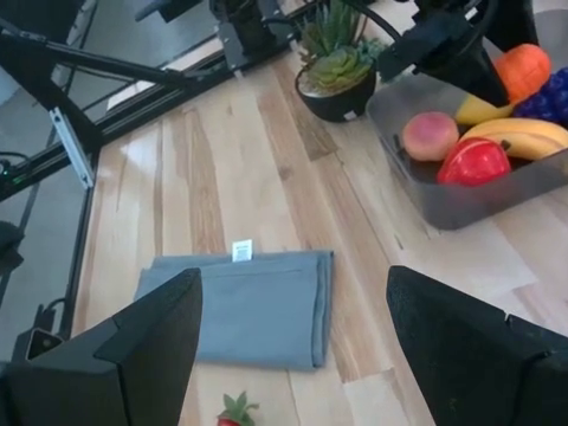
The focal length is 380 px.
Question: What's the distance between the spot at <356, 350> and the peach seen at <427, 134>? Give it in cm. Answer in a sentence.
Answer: In the real scene, the spot at <356, 350> and the peach seen at <427, 134> are separated by 21.9 centimeters, point to point.

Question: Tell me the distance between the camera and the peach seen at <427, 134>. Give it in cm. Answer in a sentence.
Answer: The camera's distance to the peach seen at <427, 134> comes out to 38.8 centimeters.

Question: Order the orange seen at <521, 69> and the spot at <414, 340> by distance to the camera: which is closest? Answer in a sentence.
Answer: Of the orange seen at <521, 69> and the spot at <414, 340>, the one in front from the camera's view is the spot at <414, 340>.

